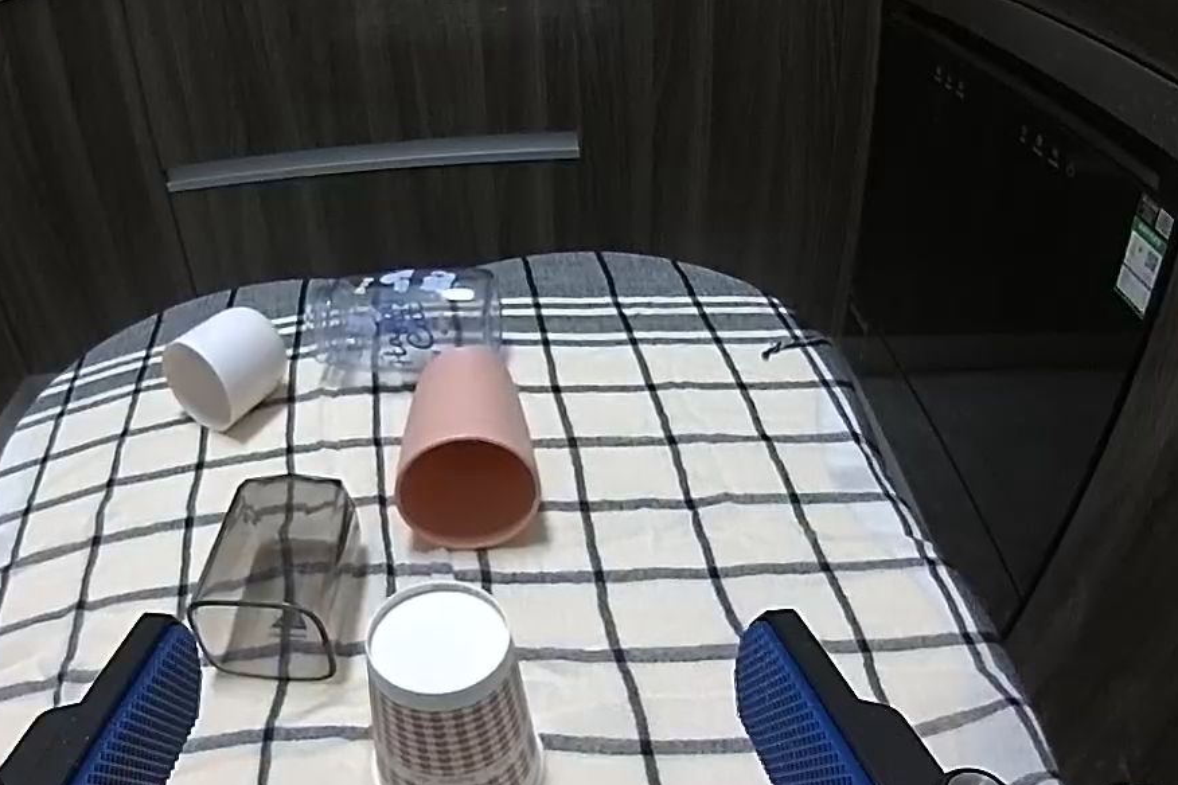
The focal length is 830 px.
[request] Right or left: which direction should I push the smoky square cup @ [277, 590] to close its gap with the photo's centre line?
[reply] Right.
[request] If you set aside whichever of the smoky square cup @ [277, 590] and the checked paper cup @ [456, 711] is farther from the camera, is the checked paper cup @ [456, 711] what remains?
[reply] Yes.
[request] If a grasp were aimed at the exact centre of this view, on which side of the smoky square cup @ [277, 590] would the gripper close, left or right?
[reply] Right.
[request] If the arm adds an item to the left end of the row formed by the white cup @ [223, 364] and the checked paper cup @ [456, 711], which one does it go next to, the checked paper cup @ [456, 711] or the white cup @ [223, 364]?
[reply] The white cup.
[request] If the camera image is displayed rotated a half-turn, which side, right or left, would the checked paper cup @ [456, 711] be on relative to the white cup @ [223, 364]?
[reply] Left.
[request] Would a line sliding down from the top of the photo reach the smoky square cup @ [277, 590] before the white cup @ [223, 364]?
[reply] No.
